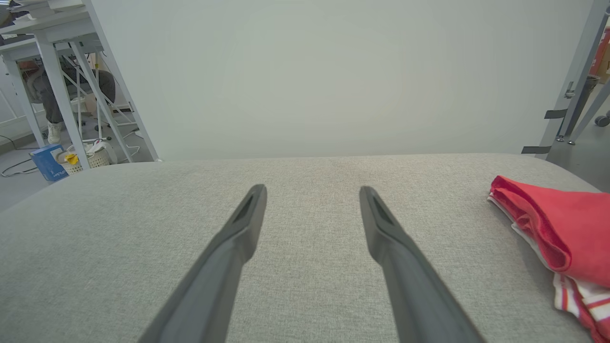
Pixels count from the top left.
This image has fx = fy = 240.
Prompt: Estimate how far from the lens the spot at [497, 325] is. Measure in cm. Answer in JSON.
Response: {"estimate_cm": 17.2}

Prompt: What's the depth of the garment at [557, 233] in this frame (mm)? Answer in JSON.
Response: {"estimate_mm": 189}

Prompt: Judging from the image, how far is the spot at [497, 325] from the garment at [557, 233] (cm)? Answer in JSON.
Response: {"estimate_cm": 9.5}

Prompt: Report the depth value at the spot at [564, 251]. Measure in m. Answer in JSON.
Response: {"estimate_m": 0.178}

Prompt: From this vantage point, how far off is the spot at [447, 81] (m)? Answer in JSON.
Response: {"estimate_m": 0.504}

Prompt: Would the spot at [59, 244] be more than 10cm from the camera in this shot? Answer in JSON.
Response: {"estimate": true}

